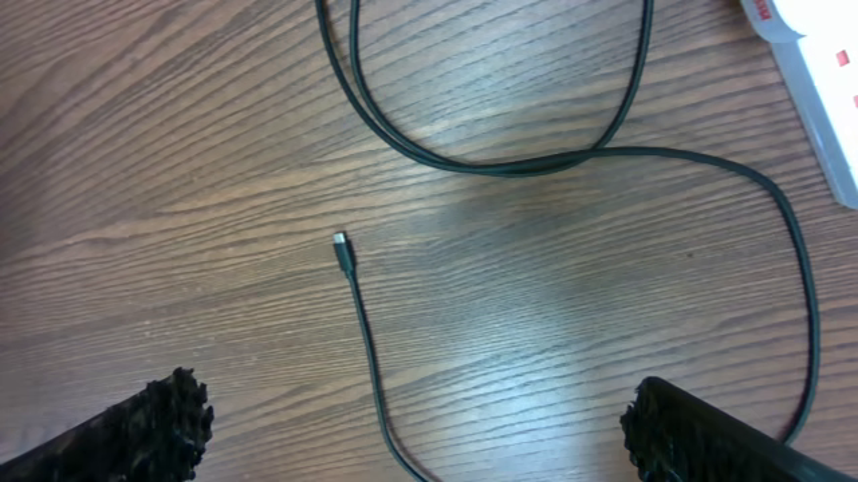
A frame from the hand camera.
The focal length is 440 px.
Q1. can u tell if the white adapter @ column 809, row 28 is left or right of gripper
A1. My answer: right.

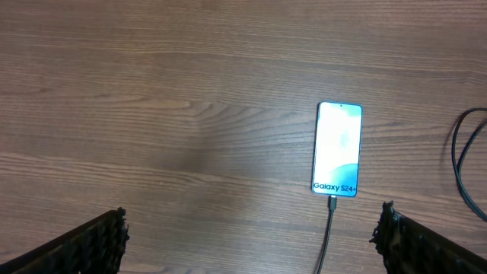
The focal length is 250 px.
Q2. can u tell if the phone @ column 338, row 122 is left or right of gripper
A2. My answer: right.

